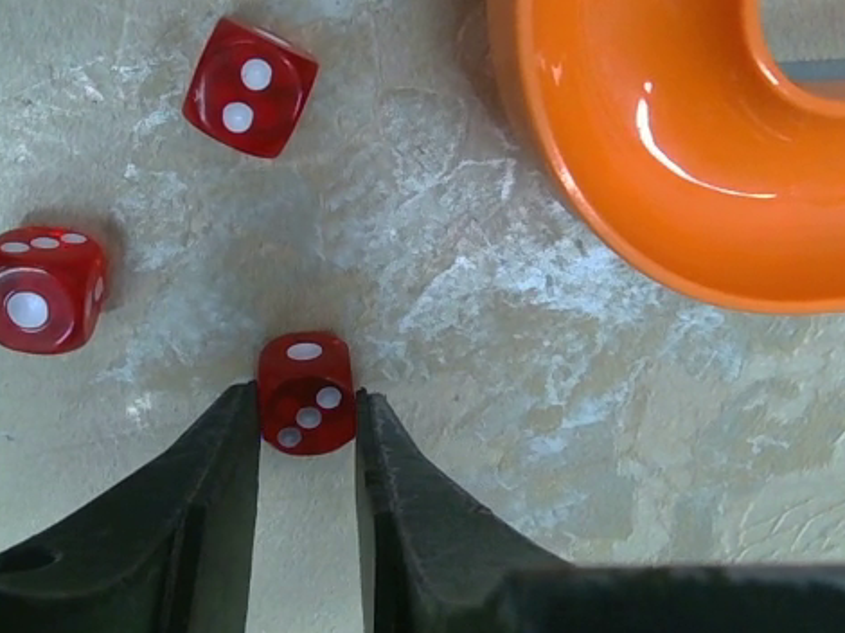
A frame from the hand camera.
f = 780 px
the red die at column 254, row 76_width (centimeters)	1.7
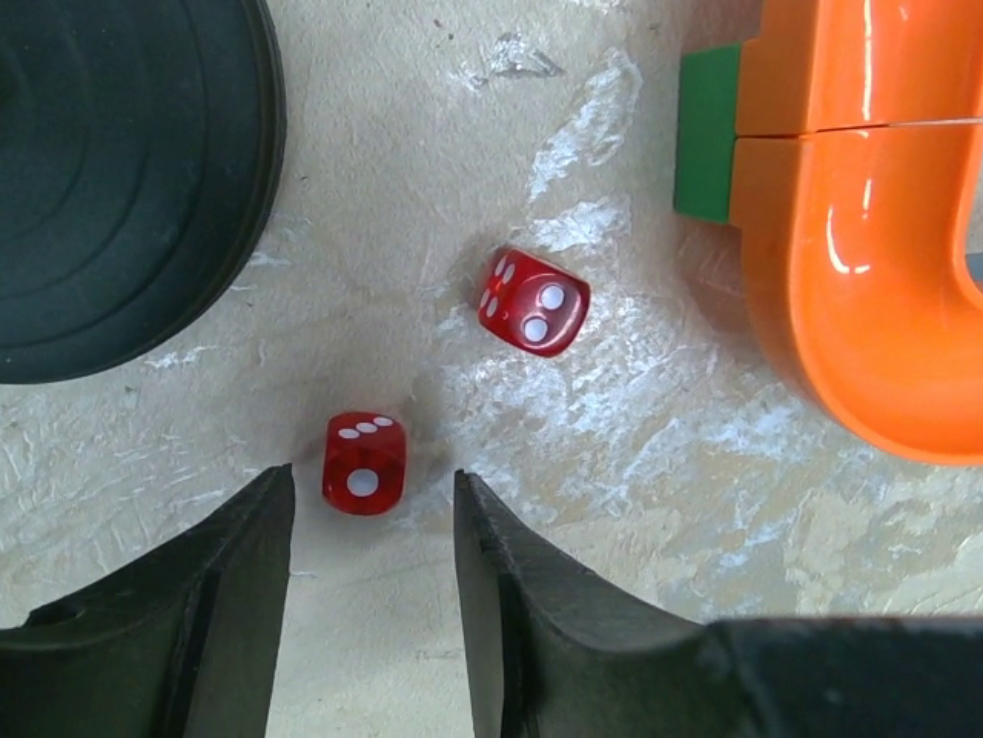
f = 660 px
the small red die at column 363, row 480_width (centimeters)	1.7
